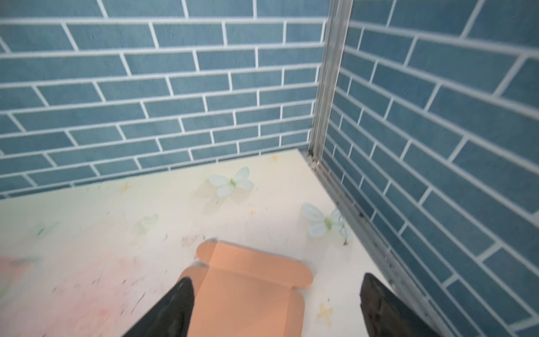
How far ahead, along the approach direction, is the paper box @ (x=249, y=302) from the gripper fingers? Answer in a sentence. The axial distance from the jaws to the paper box @ (x=249, y=302) is 11.5 cm.
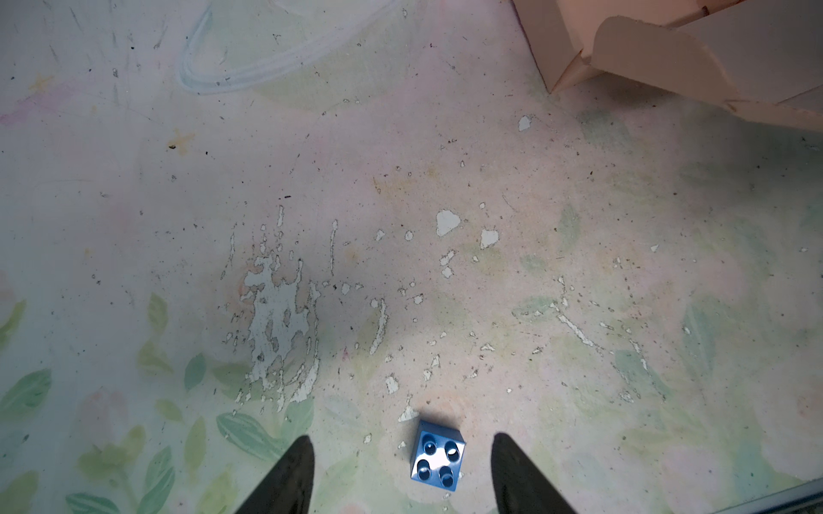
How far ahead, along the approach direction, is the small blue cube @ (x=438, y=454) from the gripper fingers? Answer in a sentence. The axial distance from the jaws to the small blue cube @ (x=438, y=454) is 6.8 cm.
